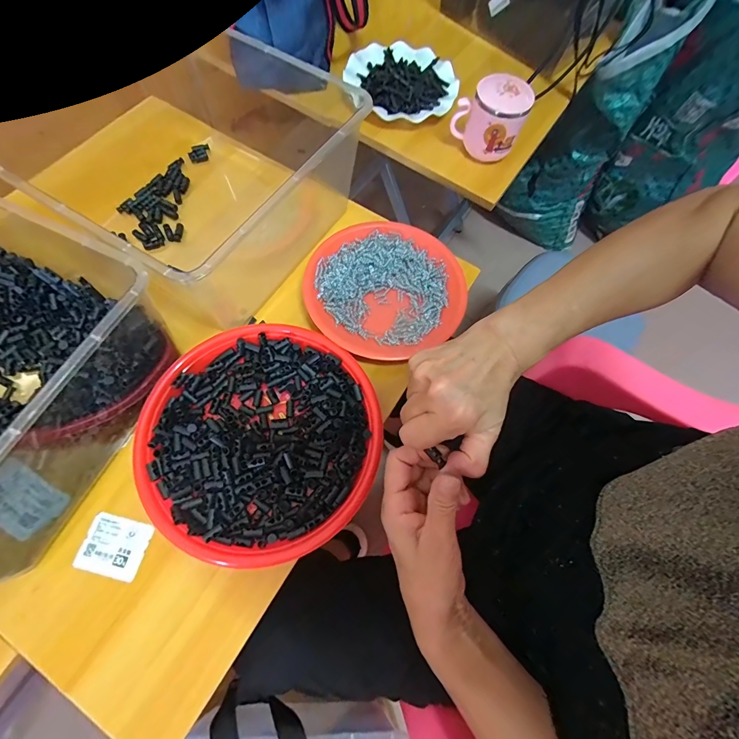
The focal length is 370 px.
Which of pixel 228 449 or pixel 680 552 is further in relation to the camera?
pixel 228 449

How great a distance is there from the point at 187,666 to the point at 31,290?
415mm

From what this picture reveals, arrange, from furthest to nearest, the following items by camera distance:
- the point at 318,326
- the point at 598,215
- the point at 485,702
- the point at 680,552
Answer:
the point at 598,215
the point at 318,326
the point at 485,702
the point at 680,552

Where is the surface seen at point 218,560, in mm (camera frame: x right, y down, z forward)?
(-135, 172, 330)

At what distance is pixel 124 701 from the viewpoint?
0.310m

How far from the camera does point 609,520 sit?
0.283 m

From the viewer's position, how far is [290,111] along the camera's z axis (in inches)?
23.20

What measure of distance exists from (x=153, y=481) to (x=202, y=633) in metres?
0.142

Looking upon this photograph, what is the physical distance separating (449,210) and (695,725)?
115.4cm

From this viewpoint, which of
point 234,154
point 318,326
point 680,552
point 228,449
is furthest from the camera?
point 234,154

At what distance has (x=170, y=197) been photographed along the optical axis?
50.0cm

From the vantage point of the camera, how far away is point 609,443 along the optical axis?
420 mm

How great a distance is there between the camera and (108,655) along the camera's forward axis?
1.050 feet

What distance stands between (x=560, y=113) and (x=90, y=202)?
2.543ft

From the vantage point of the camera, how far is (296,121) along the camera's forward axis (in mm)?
584

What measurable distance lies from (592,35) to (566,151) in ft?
1.159

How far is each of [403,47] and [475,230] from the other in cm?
60.4

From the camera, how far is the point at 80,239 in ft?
1.013

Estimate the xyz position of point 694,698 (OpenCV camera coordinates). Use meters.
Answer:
(0.160, 0.162, 0.181)

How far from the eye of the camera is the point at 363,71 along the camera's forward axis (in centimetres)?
60.5

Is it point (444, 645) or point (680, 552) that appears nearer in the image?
point (680, 552)

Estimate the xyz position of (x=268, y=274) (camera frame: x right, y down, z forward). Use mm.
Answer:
(-128, -120, 465)

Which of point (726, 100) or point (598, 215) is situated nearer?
point (726, 100)
